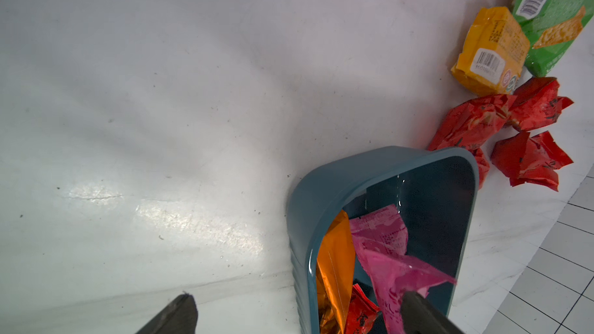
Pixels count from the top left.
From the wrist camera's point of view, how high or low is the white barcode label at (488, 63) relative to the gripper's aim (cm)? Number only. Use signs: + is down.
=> -8.4
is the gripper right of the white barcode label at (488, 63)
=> No
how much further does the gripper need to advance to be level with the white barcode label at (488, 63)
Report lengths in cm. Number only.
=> 15.6
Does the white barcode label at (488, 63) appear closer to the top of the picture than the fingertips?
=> Yes
